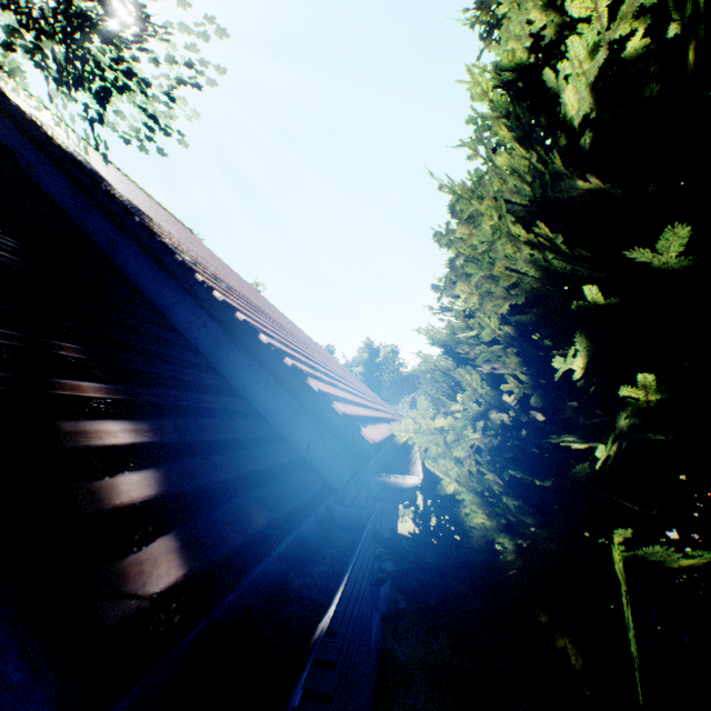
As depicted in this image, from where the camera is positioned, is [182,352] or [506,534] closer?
[182,352]

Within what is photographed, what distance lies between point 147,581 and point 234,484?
50 centimetres

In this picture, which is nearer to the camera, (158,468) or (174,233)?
(158,468)

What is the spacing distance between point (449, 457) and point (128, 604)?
89.0 inches

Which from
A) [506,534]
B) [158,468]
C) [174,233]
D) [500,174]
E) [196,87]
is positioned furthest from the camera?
[196,87]

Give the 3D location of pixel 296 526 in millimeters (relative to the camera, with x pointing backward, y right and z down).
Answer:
(-1361, -228, 653)

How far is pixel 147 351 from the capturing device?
4.94 ft

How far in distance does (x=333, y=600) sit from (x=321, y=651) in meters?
1.54

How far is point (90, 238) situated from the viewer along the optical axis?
2.37 metres

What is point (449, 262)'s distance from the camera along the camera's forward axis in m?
3.90

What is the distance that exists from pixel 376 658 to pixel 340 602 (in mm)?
3617

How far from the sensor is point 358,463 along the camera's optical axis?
5.76 feet

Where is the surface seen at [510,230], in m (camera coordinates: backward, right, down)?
(-2.94, 1.28, -1.03)

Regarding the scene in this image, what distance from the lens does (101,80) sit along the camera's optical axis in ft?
11.1

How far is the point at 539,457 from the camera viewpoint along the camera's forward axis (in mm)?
3160

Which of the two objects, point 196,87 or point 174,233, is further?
point 196,87

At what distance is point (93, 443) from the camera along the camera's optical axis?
83 centimetres

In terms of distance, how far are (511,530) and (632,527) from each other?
2.68 ft

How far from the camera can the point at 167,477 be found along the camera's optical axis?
0.92m

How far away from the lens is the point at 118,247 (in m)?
2.32

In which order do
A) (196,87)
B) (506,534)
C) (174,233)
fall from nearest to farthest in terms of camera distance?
(506,534) < (174,233) < (196,87)

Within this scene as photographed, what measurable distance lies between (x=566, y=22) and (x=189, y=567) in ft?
16.9

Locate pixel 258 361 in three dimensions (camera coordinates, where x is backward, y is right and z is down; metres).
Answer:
(-1.94, -0.53, 0.03)
